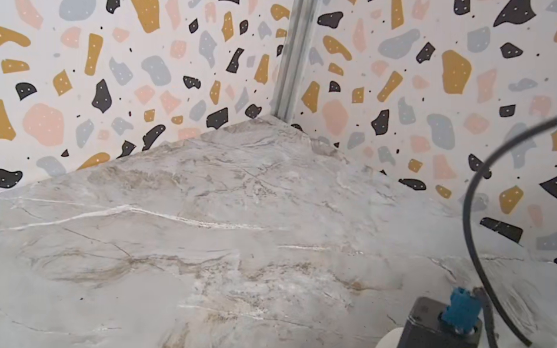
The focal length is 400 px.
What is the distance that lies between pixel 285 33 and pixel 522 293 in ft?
1.84

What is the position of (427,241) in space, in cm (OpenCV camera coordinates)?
(19.2, 9.0, 58.1)

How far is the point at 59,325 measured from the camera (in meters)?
0.32

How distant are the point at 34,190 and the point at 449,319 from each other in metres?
0.48

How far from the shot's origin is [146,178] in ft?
1.83

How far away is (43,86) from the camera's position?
1.605 feet

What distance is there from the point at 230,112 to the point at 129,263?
0.45 metres

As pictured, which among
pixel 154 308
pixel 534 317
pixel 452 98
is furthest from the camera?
pixel 452 98

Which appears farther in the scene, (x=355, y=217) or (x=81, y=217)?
(x=355, y=217)

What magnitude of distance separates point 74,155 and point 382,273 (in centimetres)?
45.5

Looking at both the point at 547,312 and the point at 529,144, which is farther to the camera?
the point at 529,144

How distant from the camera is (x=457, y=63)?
71.3 centimetres

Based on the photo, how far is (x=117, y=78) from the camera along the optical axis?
0.57 m

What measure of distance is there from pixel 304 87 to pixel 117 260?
0.58 m

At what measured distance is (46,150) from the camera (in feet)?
1.71

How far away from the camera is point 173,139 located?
2.325 ft

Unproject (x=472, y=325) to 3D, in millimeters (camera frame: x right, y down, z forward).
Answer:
(105, 80, 237)

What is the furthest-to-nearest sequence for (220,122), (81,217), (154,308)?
(220,122) > (81,217) > (154,308)

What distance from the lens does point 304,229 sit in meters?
0.54

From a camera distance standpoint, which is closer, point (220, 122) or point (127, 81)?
point (127, 81)

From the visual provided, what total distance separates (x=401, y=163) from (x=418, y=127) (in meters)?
0.06

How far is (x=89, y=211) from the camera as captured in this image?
0.46 m

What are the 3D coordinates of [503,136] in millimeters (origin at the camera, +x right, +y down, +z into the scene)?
(320, -42, 693)
